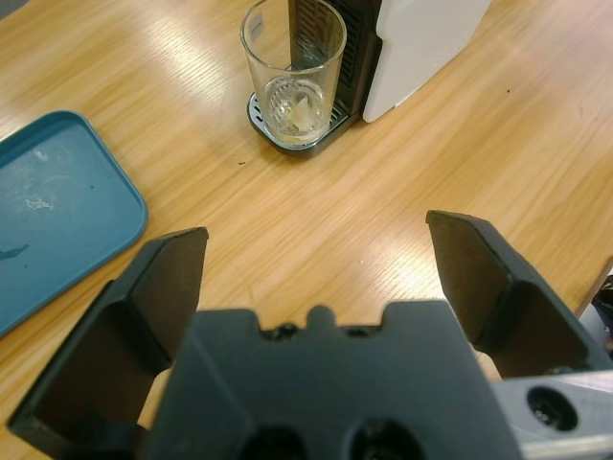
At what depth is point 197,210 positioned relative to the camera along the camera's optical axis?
0.892 ft

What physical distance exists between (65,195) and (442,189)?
1.206ft

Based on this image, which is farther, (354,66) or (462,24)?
(462,24)

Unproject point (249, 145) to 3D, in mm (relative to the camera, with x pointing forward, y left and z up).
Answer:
(293, 65, 106)

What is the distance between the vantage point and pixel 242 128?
297mm

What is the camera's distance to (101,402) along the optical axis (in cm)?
6.5

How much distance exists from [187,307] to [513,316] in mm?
101

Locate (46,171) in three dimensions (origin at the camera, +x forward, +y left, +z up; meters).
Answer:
(0.272, 0.260, 0.075)

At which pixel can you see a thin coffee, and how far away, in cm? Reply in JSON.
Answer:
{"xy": [292, 104], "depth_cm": 21.7}

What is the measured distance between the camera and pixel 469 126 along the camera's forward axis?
1.024ft

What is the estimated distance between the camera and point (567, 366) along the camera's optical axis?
60 millimetres

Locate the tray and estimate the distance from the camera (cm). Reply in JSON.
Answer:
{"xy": [53, 216], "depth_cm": 26.1}

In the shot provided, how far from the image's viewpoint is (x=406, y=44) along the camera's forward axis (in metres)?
0.225

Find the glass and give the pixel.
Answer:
[294,72]

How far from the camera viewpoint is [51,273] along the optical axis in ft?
0.816

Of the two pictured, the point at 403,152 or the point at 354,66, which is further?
the point at 403,152

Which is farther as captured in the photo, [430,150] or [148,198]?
[430,150]

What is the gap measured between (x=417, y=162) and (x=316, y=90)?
0.142 meters

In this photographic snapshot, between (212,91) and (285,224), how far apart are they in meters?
0.171

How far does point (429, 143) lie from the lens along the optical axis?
0.304m
